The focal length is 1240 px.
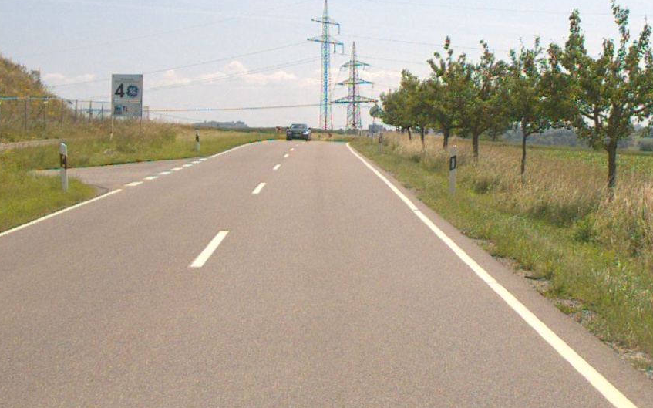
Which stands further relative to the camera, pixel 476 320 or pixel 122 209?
pixel 122 209

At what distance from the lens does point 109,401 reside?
6824mm

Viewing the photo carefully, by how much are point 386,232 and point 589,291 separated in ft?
20.0

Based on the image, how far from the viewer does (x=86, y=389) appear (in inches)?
283

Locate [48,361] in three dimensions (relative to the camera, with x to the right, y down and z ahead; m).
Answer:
(-1.76, 0.94, 7.99)

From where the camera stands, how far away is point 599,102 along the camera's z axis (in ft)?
74.9

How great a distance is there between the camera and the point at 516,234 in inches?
653

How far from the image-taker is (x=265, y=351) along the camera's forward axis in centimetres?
832

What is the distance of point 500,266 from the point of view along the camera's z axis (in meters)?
13.6

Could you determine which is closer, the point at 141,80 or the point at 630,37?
the point at 630,37

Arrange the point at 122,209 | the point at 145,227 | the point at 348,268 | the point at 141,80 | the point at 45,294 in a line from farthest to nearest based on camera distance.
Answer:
the point at 141,80, the point at 122,209, the point at 145,227, the point at 348,268, the point at 45,294

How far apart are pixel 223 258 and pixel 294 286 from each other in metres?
2.35

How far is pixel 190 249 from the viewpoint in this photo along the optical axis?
48.8ft

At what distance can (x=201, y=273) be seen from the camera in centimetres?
1249

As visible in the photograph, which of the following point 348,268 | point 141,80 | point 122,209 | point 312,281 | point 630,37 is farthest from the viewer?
point 141,80

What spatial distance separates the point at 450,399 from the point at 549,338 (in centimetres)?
224

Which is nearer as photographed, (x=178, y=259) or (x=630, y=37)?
(x=178, y=259)

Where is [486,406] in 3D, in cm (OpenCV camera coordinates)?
(86, 104, 680)

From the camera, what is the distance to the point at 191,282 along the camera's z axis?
11.8 meters

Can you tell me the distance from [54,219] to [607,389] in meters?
13.5

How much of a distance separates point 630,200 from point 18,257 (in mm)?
9064

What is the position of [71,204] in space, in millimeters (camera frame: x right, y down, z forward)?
(-4672, 8, 22950)

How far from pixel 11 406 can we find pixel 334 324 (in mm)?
3254
